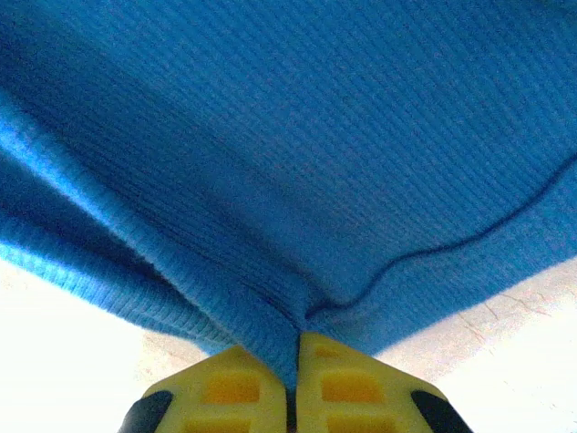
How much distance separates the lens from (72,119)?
0.234 feet

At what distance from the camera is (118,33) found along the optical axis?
0.063m

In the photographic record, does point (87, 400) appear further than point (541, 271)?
Yes

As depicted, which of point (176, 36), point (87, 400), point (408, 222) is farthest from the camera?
point (87, 400)

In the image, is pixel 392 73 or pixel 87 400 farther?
pixel 87 400

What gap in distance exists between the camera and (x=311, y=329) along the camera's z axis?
0.095 m

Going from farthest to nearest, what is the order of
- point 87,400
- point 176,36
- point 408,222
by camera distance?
1. point 87,400
2. point 408,222
3. point 176,36

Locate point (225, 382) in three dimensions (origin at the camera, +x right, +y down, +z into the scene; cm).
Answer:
(-1.2, 3.3, 7.0)

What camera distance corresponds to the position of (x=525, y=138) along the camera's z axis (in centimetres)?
7.2

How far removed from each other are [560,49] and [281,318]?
7.8cm

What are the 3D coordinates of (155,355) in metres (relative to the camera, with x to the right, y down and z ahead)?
(-0.042, 0.044, 0.113)

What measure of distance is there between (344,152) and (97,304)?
0.069 m

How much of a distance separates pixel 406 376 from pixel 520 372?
72 mm

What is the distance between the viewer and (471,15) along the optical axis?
0.060 meters

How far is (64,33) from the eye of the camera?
2.49 inches

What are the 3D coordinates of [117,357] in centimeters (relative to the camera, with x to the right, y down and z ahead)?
(-5.5, 4.6, 11.4)

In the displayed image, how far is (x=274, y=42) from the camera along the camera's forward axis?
0.063 meters

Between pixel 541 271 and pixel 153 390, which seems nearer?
pixel 153 390

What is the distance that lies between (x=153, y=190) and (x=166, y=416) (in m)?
0.045

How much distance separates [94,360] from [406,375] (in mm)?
100

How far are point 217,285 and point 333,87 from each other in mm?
49

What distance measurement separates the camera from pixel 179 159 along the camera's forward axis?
0.076m

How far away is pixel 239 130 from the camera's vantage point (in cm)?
7.2
